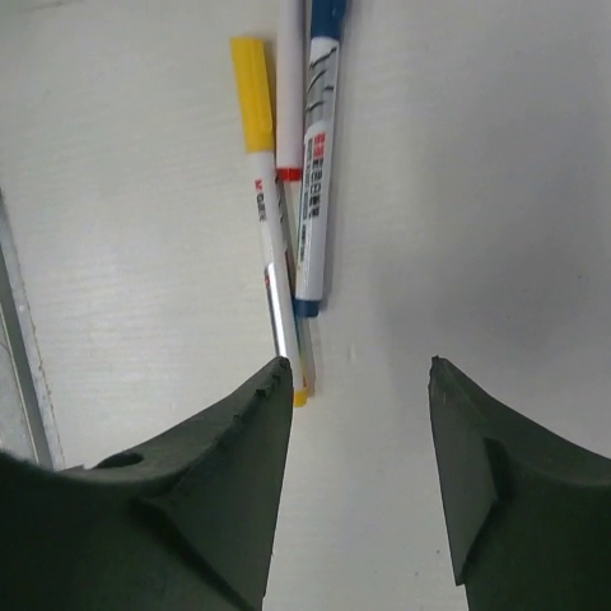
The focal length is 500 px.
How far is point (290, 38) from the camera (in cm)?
17.2
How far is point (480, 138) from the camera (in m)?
0.174
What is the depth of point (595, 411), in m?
0.185
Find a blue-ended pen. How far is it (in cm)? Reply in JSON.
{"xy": [318, 166], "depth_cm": 17.8}
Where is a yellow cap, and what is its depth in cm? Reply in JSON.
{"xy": [252, 78], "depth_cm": 17.5}
